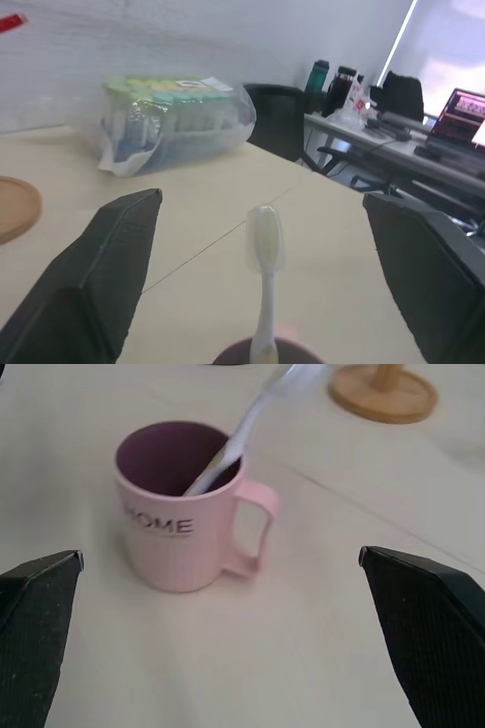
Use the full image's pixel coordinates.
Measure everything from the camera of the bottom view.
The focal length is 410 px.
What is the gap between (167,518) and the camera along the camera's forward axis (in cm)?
22.3

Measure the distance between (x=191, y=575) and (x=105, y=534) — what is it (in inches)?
3.53

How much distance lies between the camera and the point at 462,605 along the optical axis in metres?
0.072

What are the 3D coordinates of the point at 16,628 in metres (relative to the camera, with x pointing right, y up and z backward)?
(-0.038, -0.014, -0.065)

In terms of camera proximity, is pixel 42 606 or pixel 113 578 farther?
pixel 113 578

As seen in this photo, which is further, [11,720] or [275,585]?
[275,585]

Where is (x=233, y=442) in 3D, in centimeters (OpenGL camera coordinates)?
(-0.6, 6.0, -23.7)

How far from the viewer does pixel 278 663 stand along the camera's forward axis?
0.857ft

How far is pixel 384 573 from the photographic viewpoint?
3.79 inches

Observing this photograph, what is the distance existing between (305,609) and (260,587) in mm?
35

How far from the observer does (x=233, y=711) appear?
9.41 inches

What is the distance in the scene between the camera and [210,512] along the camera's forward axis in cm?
22.7

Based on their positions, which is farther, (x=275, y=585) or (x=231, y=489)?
(x=275, y=585)

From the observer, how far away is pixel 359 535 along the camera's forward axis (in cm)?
34.1

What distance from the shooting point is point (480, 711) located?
67mm

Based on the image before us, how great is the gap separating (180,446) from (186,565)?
0.079m

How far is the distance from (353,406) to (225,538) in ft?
0.951
